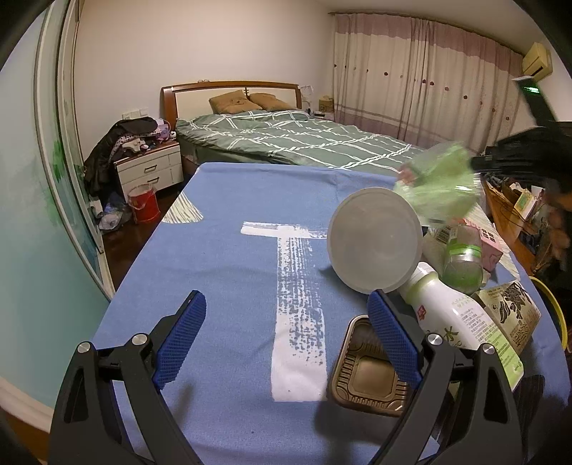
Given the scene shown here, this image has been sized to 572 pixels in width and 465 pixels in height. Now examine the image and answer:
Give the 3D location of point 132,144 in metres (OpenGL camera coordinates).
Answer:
(-1.160, 0.704, -1.286)

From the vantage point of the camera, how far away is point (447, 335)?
4.43 inches

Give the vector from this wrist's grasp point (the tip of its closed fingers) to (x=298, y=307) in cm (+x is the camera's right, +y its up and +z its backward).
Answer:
(1.3, -2.6, -5.0)

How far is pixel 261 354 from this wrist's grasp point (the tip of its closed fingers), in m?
0.056

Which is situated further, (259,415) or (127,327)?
(127,327)

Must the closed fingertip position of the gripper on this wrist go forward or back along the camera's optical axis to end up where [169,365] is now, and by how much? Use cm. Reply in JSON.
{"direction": "back", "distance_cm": 6.6}

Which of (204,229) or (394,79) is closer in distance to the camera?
(204,229)

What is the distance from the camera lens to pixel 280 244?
9.66 inches

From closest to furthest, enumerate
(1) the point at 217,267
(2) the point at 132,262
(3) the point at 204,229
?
(1) the point at 217,267 → (3) the point at 204,229 → (2) the point at 132,262

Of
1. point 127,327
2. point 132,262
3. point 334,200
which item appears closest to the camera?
point 127,327

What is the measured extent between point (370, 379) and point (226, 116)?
211.1 cm

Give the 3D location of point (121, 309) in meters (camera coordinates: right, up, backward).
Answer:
(-0.150, -0.068, -0.155)

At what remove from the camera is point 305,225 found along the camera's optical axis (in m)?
0.275

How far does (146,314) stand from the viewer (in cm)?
15.6

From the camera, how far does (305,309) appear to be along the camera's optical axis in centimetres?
17.9

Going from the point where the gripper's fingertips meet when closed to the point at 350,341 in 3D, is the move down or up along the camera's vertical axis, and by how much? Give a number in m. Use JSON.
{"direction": "down", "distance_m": 0.041}

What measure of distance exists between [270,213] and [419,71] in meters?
3.196

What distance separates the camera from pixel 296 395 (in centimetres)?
11.9

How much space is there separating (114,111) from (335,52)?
314.4cm

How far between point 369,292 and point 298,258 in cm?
8.3

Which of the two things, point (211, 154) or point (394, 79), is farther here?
point (394, 79)

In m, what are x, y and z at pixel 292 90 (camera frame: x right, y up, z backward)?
(0.127, 2.009, -2.557)

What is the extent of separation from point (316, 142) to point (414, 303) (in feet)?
4.646

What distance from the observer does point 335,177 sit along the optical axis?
36.9cm

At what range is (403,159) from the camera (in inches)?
50.87

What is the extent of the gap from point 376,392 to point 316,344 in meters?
0.060

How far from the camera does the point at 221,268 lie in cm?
21.0
